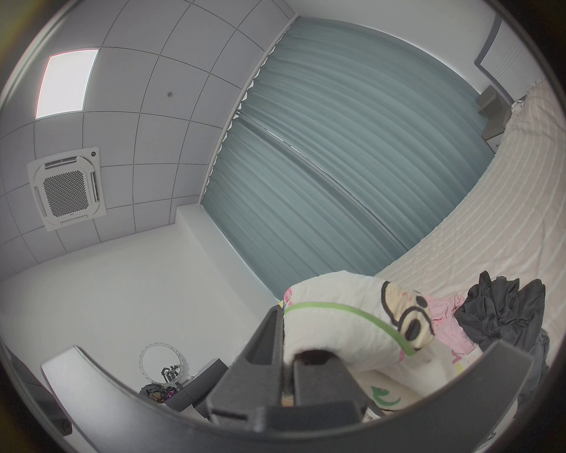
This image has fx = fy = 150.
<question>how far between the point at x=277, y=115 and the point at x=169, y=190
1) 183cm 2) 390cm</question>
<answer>1</answer>
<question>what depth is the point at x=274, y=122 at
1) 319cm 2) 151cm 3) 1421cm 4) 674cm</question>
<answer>2</answer>
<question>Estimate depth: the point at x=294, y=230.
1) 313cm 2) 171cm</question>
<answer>2</answer>
